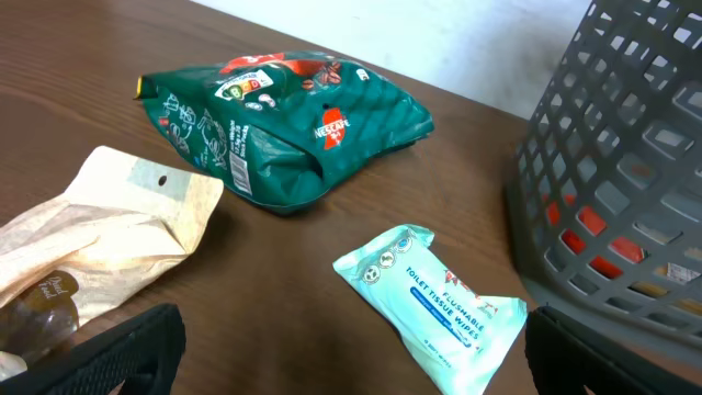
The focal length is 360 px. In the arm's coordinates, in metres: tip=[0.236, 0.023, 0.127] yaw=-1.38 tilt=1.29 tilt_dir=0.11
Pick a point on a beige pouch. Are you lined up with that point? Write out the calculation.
Beige pouch: at (95, 241)
Spot straight below the gripper: below the image
Error right in the image ≈ -0.119 m
Error up in the image ≈ 0.078 m
Image right, in the arm's axes = (cos(yaw), sin(yaw)) = (cos(-1.38), sin(-1.38)) = (0.190, -0.982)
Image up, in the arm's axes = (-sin(yaw), cos(yaw)) = (0.982, 0.190)
Move = error right × image right + error up × image up = -0.119 × (0.190, -0.982) + 0.078 × (0.982, 0.190) = (0.054, 0.132) m
Goal = tip + move = (0.236, 0.023) + (0.054, 0.132) = (0.290, 0.155) m
Distance to move = √(0.054² + 0.132²) = 0.143 m
Lined up (within 0.02 m)? 0.143 ≥ 0.02, so no
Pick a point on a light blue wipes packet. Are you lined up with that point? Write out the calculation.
Light blue wipes packet: at (459, 327)
Spot straight below the gripper: below the image
Error right in the image ≈ 0.094 m
Error up in the image ≈ 0.061 m
Image right, in the arm's axes = (cos(yaw), sin(yaw)) = (cos(-1.38), sin(-1.38)) = (0.190, -0.982)
Image up, in the arm's axes = (-sin(yaw), cos(yaw)) = (0.982, 0.190)
Move = error right × image right + error up × image up = 0.094 × (0.190, -0.982) + 0.061 × (0.982, 0.190) = (0.078, -0.081) m
Goal = tip + move = (0.236, 0.023) + (0.078, -0.081) = (0.314, -0.058) m
Distance to move = √(0.078² + (-0.081)²) = 0.112 m
Lined up (within 0.02 m)? 0.112 ≥ 0.02, so no
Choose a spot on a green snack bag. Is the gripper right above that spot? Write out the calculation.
Green snack bag: at (279, 120)
Spot straight below the gripper: below the image
Error right in the image ≈ -0.041 m
Error up in the image ≈ 0.197 m
Image right, in the arm's axes = (cos(yaw), sin(yaw)) = (cos(-1.38), sin(-1.38)) = (0.190, -0.982)
Image up, in the arm's axes = (-sin(yaw), cos(yaw)) = (0.982, 0.190)
Move = error right × image right + error up × image up = -0.041 × (0.190, -0.982) + 0.197 × (0.982, 0.190) = (0.186, 0.078) m
Goal = tip + move = (0.236, 0.023) + (0.186, 0.078) = (0.422, 0.101) m
Distance to move = √(0.186² + 0.078²) = 0.202 m
Lined up (within 0.02 m)? 0.202 ≥ 0.02, so no
